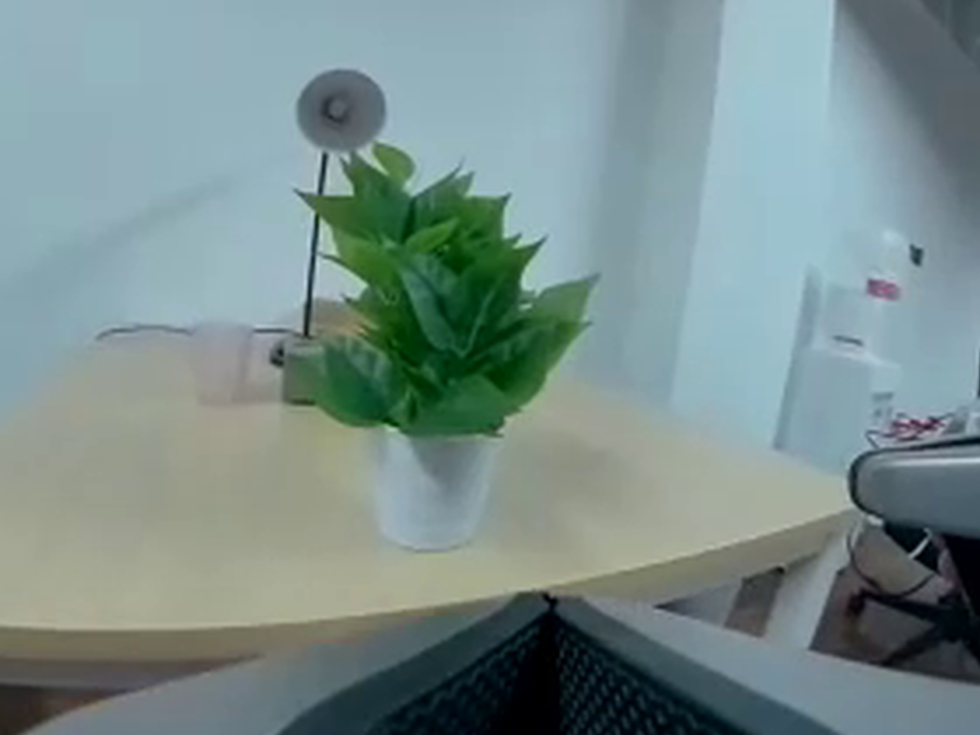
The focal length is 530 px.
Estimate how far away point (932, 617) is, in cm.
128.1
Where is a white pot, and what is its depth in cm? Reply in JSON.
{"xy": [435, 484], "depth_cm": 34.9}
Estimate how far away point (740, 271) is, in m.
1.37
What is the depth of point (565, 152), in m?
1.31
